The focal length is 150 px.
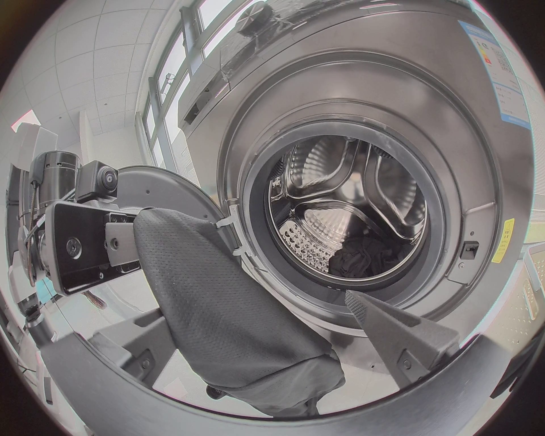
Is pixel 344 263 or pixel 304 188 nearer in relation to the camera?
pixel 344 263

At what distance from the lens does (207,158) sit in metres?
0.283

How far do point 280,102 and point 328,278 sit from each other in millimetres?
348

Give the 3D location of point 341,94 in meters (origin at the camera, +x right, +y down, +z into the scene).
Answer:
(0.069, -0.125, 0.114)

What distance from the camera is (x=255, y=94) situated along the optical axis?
0.162 metres

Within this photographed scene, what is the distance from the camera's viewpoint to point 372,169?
13.41 inches

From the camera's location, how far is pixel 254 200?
0.908 feet

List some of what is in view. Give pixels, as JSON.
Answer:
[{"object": "cloth", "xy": [227, 306]}]

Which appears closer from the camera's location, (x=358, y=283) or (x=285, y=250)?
(x=358, y=283)

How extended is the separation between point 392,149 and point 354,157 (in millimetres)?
295

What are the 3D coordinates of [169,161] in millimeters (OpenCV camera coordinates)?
(-1709, -937, 2054)

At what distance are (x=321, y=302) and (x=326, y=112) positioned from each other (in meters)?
0.313

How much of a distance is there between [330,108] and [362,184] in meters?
0.312

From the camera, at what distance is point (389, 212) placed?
1.187 ft

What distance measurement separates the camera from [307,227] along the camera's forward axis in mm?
566

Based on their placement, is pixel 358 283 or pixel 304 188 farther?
pixel 304 188

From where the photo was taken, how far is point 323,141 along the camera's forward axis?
1.347ft

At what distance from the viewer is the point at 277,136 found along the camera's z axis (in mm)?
175
